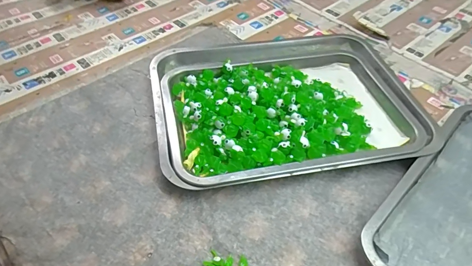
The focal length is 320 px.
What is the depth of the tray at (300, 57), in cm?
44.1
